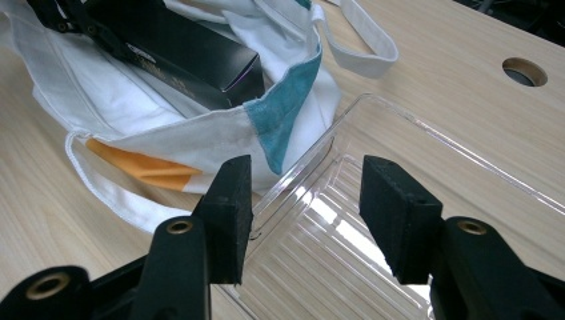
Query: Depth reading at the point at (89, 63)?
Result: 0.268 m.
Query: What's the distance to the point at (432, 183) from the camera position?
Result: 0.256 m.
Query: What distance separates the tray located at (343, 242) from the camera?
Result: 0.224 m.
